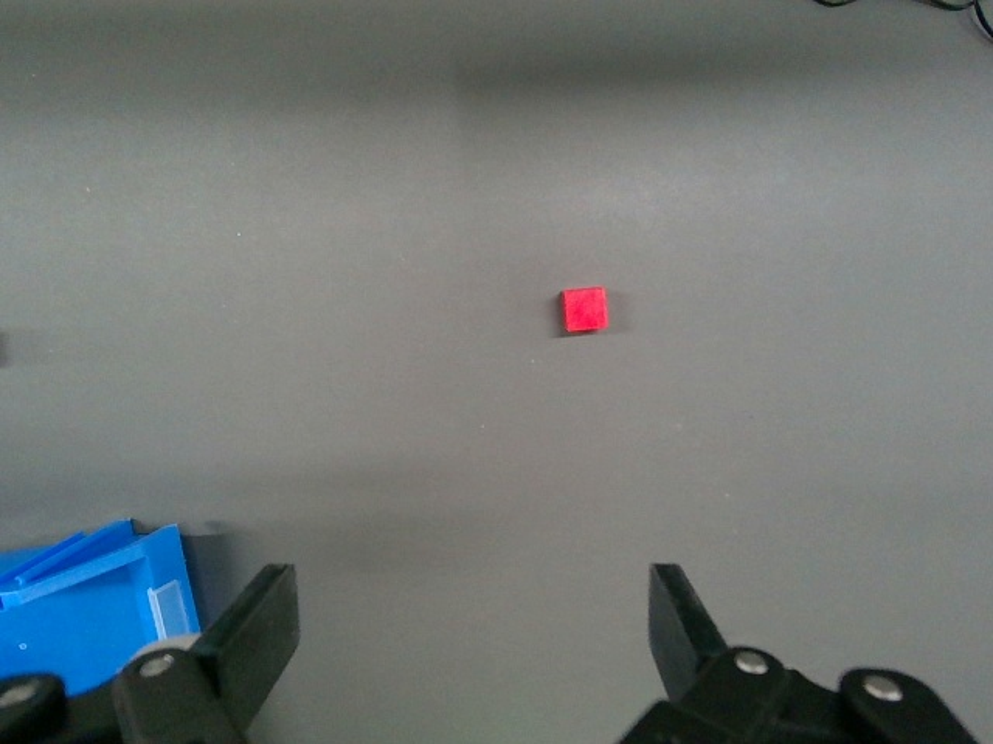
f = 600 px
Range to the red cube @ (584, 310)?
It's roughly 0.547 m from the lens.
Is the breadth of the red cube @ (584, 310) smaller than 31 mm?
nope
